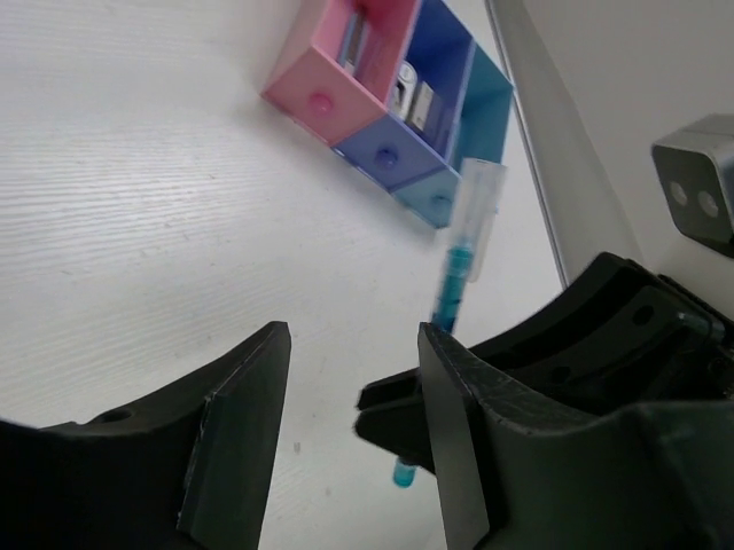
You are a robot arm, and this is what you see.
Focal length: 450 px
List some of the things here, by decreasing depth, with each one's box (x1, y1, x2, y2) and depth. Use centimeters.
1. blue storage bin: [391, 47, 513, 228], 50.0 cm
2. blue storage bin: [334, 0, 476, 191], 46.4 cm
3. white eraser: [408, 81, 434, 131], 43.5 cm
4. pink storage bin: [263, 0, 420, 146], 33.4 cm

